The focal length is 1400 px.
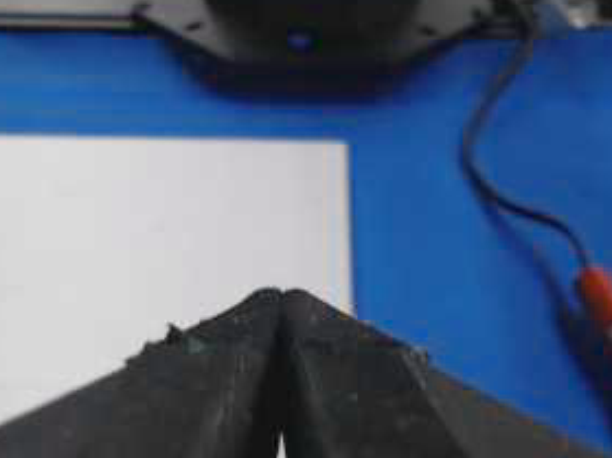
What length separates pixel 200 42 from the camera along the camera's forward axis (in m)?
0.78

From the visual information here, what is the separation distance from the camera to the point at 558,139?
75.3cm

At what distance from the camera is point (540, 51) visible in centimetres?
83.1

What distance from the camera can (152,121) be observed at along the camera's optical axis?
0.76 meters

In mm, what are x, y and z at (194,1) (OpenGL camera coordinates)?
(-65, 133, -816)

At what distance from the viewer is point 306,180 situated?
2.300ft

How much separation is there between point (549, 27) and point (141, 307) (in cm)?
35.1

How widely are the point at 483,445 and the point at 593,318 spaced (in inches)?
20.08

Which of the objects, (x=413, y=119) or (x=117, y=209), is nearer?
(x=117, y=209)

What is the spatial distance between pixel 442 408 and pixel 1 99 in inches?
27.52

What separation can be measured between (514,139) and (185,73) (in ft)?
0.64

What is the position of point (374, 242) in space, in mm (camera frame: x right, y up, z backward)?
(32, -6, -661)

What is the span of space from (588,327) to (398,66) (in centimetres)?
23.0

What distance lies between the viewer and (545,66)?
0.82 metres

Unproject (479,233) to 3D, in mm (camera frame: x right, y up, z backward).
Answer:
(83, -2, -669)

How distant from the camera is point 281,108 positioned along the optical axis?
0.77 meters

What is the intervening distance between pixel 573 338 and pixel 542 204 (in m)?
0.11

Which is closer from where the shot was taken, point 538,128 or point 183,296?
point 183,296

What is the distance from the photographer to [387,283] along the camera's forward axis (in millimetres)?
632

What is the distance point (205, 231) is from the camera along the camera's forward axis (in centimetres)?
66.1
